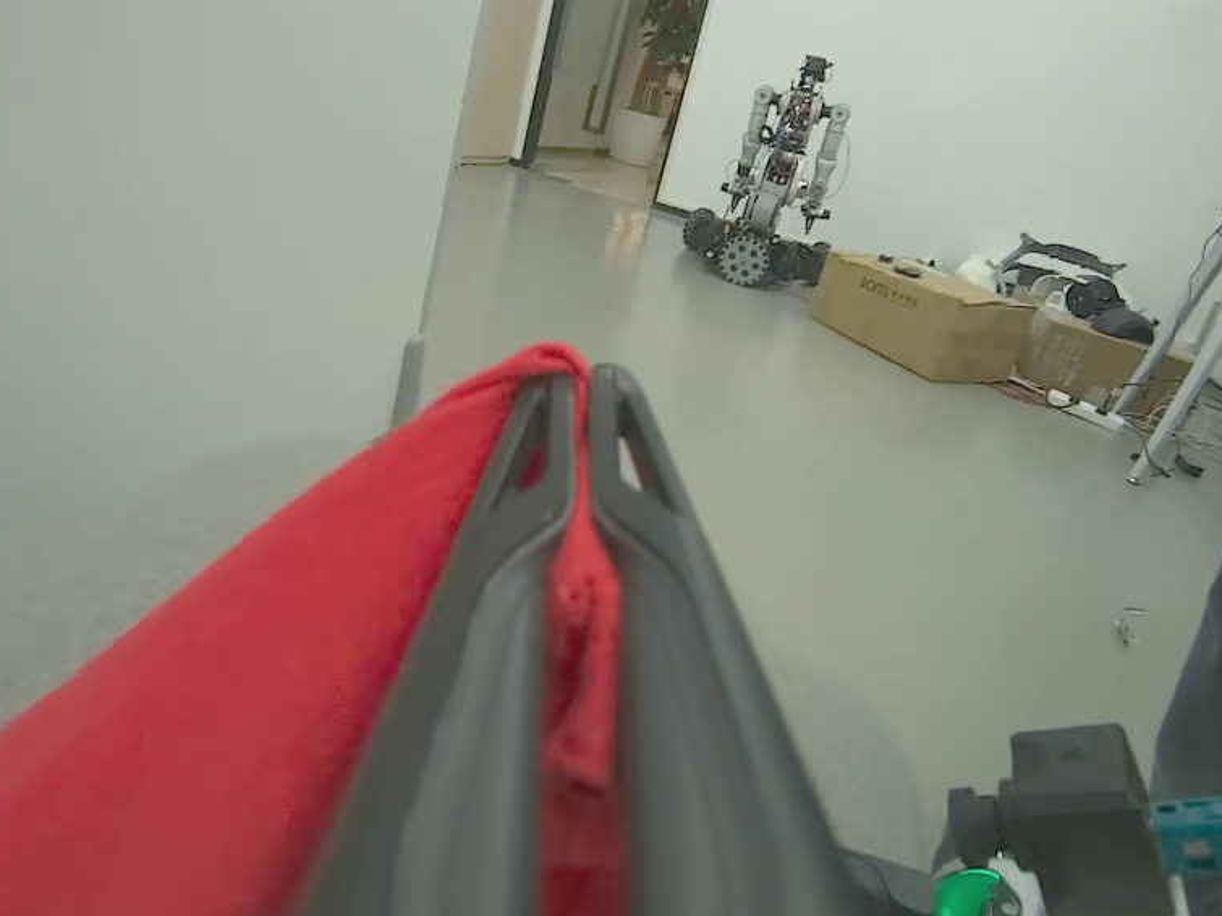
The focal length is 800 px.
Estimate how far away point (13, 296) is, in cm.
64.9
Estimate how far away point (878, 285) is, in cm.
252.0
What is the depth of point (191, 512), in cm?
47.9
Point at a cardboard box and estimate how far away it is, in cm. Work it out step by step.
Position in the image: (931, 321)
Endpoints: (820, 282), (1017, 357)
Apparent size = √((1017 - 820)² + (357 - 282)²) = 211 px
Real size ≈ 64.8 cm
Distance from the camera = focal length × real size / apparent size = 800 × 64.8 / 211 = 245.7 cm
